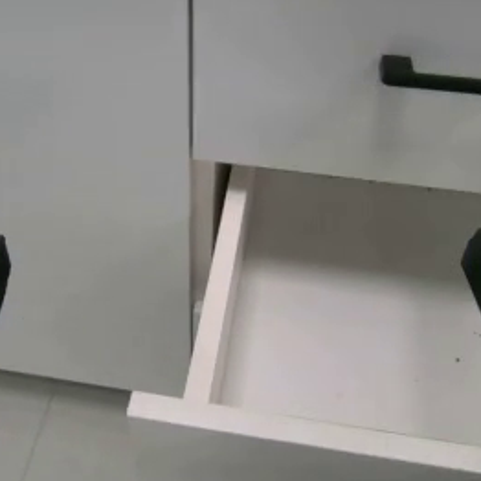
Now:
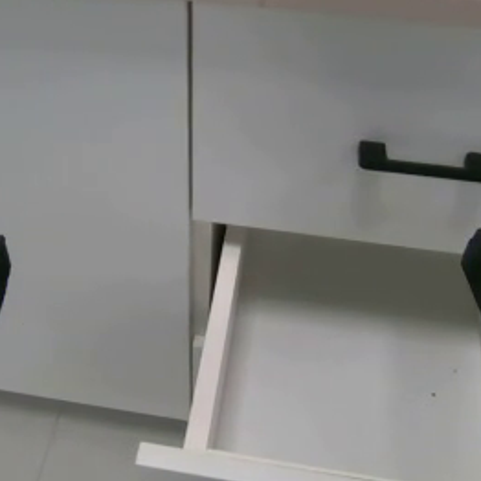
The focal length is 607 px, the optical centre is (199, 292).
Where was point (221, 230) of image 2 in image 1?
[225, 172]
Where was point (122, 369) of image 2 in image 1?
[117, 340]
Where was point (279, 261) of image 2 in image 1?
[288, 221]
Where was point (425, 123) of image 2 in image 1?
[457, 30]
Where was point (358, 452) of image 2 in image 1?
[376, 421]
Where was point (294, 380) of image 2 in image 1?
[304, 345]
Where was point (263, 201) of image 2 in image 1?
[271, 133]
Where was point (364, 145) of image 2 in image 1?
[387, 60]
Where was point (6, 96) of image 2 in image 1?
out of view
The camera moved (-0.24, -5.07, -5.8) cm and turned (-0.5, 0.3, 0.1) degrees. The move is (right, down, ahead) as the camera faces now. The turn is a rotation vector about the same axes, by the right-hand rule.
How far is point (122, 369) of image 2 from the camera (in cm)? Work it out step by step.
Match in image 1: (117, 340)
Lens distortion: small
Corrected for the turn = (117, 340) rotated by (0.5, -0.3, -0.1) degrees = (114, 335)
Shift in y = 335 - 369 = -34 px
Pixels from centre = 335 - 292 = 43 px
Depth = (focal length * move down - pixels from centre * move ahead) / shift = (607 * (-5.07) - 43 * (-5.8)) / (-34) = (-3077.49 - (-249.4)) / (-34) = -2828.09 / (-34) = 83.2 cm
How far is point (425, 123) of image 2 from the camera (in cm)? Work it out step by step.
Match in image 1: (457, 30)
Lens distortion: small
Corrected for the turn = (457, 30) rotated by (0.5, -0.3, -0.1) degrees = (454, 24)
Shift in y = 24 - 123 = -99 px
Pixels from centre = 24 - 292 = -268 px
Depth = (focal length * move down - pixels from centre * move ahead) / shift = (607 * (-5.07) - (-268) * (-5.8)) / (-99) = (-3077.49 - 1554.4) / (-99) = -4631.89 / (-99) = 46.8 cm
